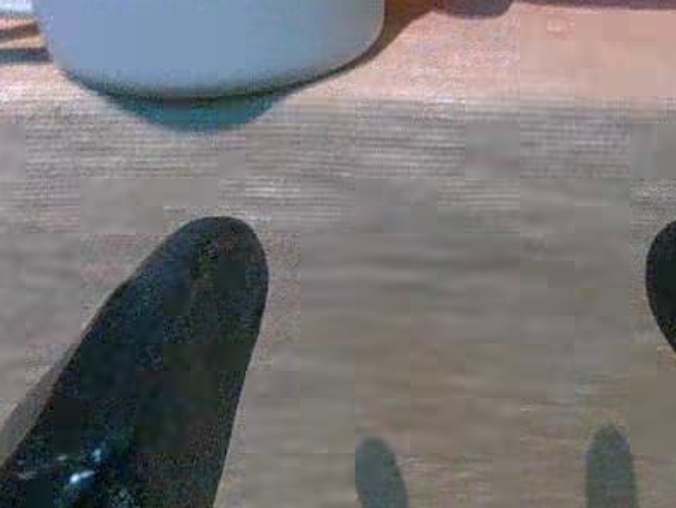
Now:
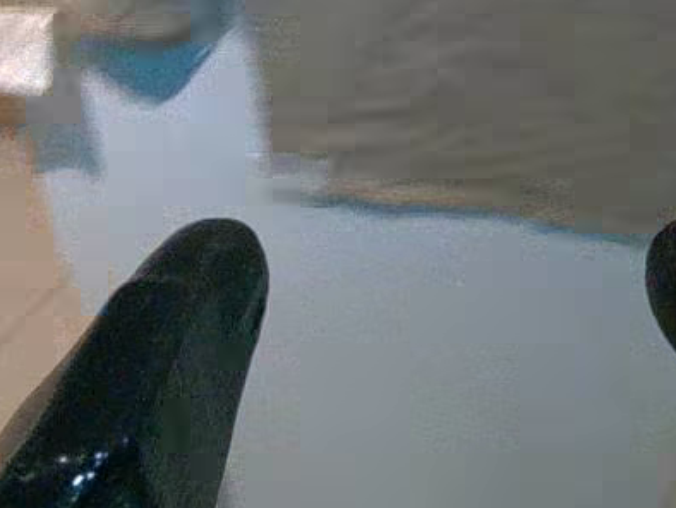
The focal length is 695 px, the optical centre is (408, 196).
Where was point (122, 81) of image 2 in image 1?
out of view
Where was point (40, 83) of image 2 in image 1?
out of view
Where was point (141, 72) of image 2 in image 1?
out of view
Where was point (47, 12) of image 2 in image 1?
out of view
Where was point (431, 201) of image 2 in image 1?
out of view
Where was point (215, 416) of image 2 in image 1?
on the gripper
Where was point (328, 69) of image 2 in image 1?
out of view
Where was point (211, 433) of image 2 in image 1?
on the gripper
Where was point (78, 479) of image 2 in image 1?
on the gripper
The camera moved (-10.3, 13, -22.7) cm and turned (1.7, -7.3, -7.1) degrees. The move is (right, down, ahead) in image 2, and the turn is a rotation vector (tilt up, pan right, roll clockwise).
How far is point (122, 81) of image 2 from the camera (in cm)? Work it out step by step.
In image 1: out of view, so can't triangulate
Estimated depth ≈ 50.2 cm
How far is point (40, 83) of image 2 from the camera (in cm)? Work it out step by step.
In image 1: out of view, so can't triangulate
Estimated depth ≈ 48.2 cm
